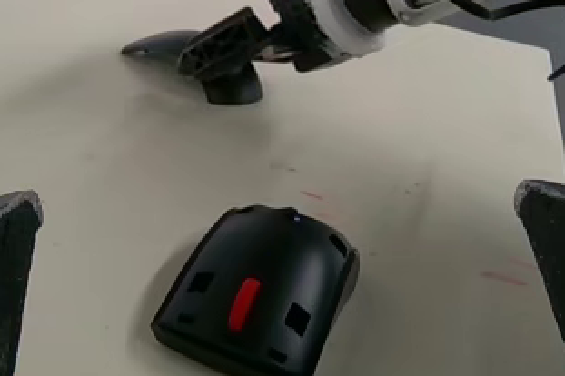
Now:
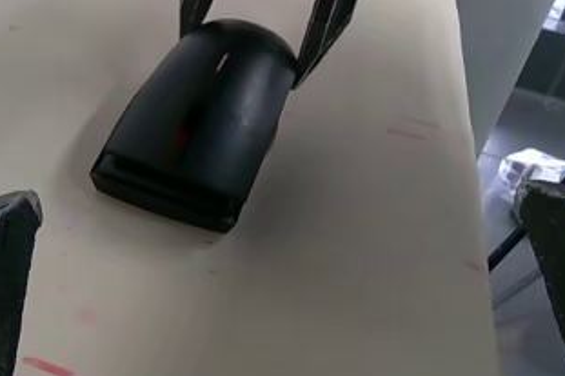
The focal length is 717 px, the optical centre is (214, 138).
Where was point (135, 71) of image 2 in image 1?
[209, 206]
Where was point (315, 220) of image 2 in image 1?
out of view
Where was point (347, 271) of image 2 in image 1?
out of view
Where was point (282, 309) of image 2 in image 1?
out of view
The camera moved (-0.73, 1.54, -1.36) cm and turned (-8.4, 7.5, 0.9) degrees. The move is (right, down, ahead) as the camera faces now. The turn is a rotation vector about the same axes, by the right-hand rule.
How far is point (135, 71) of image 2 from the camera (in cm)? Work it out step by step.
Match in image 1: (209, 206)
Lens distortion: small
Without the rotation = (209, 206) rotated by (8.4, -7.5, -0.9) degrees = (115, 101)
Shift in y = 101 − 71 = 30 px
Pixels from centre = 101 − 138 = -37 px
Depth = (focal length × move down − pixels from centre × move ahead) / shift = (717 × 1.54 − (-37) × (-1.36)) / 30 = (1104.18 − 50.32) / 30 = 1053.86 / 30 = 35.1 cm
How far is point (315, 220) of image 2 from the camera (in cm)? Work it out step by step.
Match in image 1: out of view, so can't triangulate
Depth ≈ 27.4 cm
